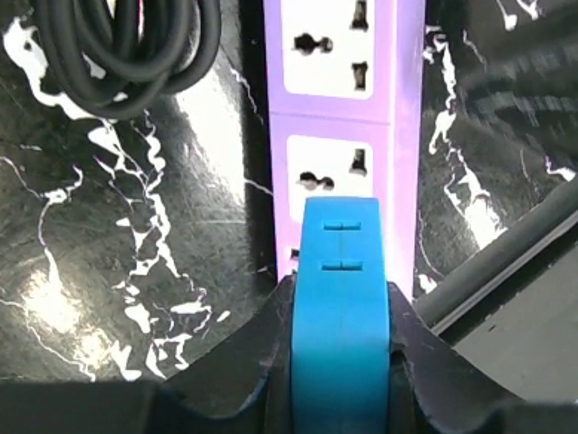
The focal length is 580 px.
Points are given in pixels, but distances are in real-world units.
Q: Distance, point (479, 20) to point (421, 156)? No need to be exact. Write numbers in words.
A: sixty-eight millimetres
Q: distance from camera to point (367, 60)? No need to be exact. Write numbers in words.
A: one hundred ninety-one millimetres
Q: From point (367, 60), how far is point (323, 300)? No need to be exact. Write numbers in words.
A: one hundred eleven millimetres
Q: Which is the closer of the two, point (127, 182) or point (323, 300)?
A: point (323, 300)
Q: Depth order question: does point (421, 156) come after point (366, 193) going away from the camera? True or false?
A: true
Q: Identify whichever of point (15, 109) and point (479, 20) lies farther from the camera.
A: point (479, 20)
